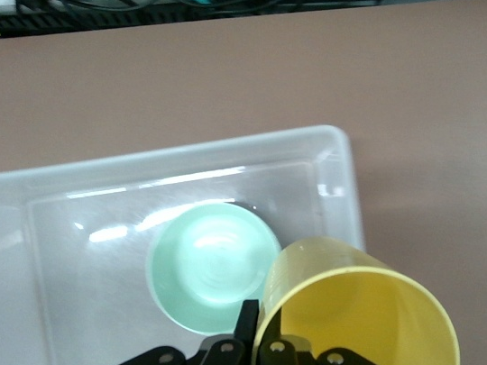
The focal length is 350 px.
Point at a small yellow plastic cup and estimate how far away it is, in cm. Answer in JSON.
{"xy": [338, 296], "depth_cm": 20.3}
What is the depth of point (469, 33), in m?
0.367
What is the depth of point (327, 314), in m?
0.203
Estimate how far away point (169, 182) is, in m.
0.353
